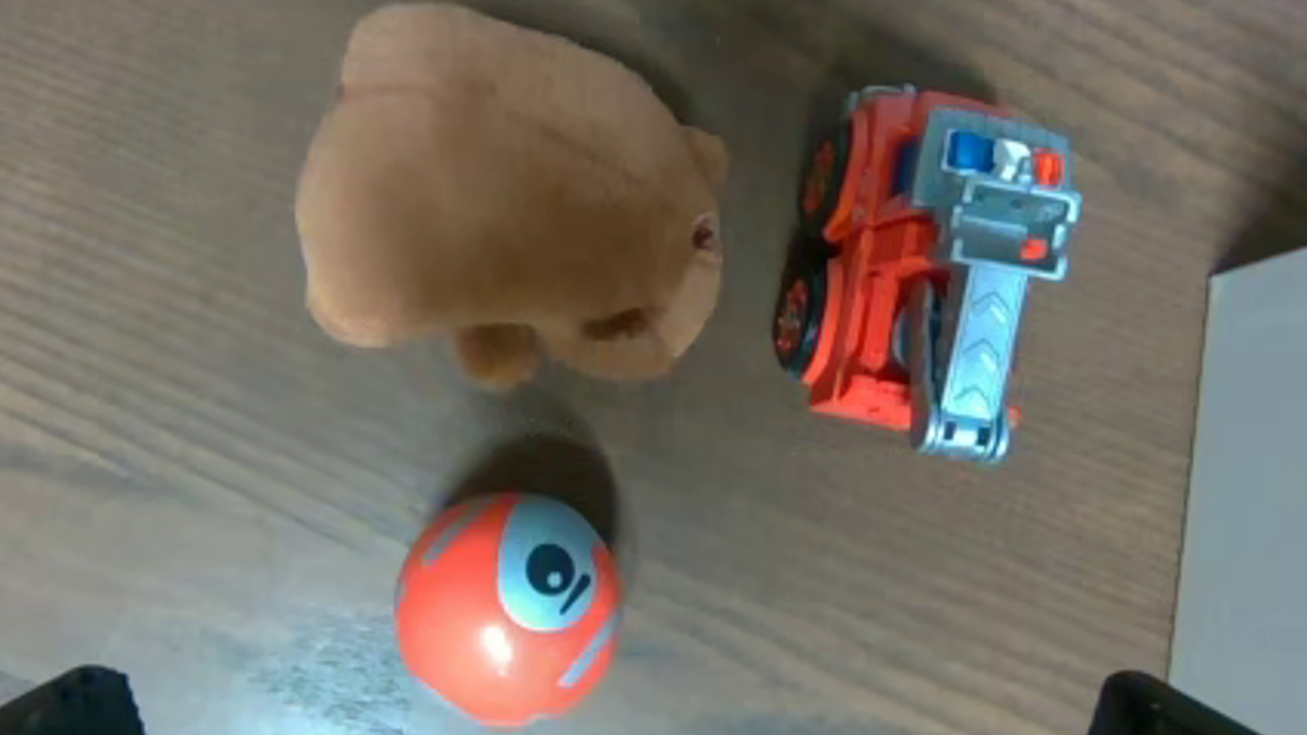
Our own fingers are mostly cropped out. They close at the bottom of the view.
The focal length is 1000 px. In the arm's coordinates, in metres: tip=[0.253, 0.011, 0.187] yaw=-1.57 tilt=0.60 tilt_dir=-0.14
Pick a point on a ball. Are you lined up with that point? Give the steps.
Ball: at (505, 604)
Where the gripper would land, going straight down: (534, 593)
Error right in the picture ≈ -0.007 m
Error up in the picture ≈ -0.003 m
Picture right, in the arm's axes = (cos(yaw), sin(yaw)) = (cos(-1.57), sin(-1.57)) = (0.001, -1.000)
Picture up, in the arm's axes = (-sin(yaw), cos(yaw)) = (1.000, 0.001)
Move = error right × picture right + error up × picture up = -0.007 × (0.001, -1.000) + (-0.003) × (1.000, 0.001) = (-0.003, 0.007) m
Target = tip + move = (0.253, 0.011) + (-0.003, 0.007) = (0.250, 0.018) m
Length of the move = √((-0.003)² + 0.007²) = 0.008 m
Lined up (within 0.02 m)? 0.008 < 0.02, so yes
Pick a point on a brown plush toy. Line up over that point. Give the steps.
Brown plush toy: at (512, 182)
Where the gripper would land, going straight down: (534, 593)
Error right in the picture ≈ -0.008 m
Error up in the picture ≈ 0.089 m
Picture right, in the arm's axes = (cos(yaw), sin(yaw)) = (cos(-1.57), sin(-1.57)) = (0.001, -1.000)
Picture up, in the arm's axes = (-sin(yaw), cos(yaw)) = (1.000, 0.001)
Move = error right × picture right + error up × picture up = -0.008 × (0.001, -1.000) + 0.089 × (1.000, 0.001) = (0.089, 0.008) m
Target = tip + move = (0.253, 0.011) + (0.089, 0.008) = (0.342, 0.019) m
Length of the move = √(0.089² + 0.008²) = 0.089 m
Lined up before moving (within 0.02 m)? 0.089 ≥ 0.02, so no
